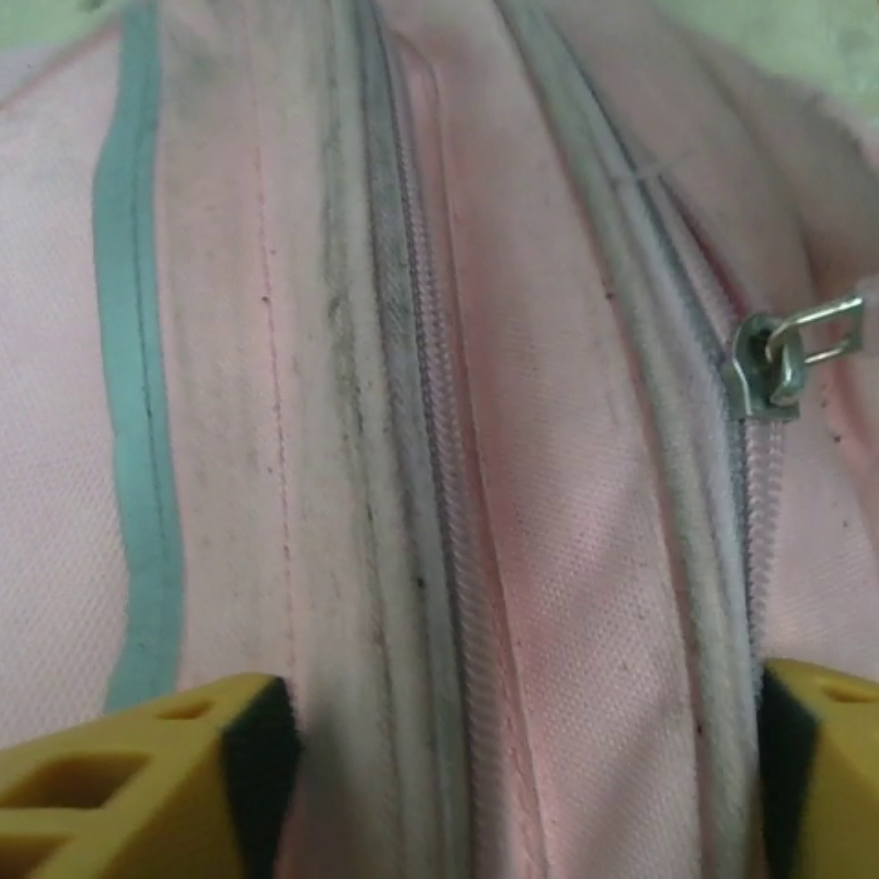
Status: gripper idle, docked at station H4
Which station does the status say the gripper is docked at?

Station H4

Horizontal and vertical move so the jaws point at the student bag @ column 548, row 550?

It needs 0.5 centimeters right and 1.9 centimeters up.

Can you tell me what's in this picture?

A close-up of a worn pink fabric bag with zippers and a teal stripe, with yellow gripper fingers at the bottom corners.

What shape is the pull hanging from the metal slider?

An open rectangular loop

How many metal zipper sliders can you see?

One

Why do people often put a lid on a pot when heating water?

A lid keeps the heat in, so the water boils faster.

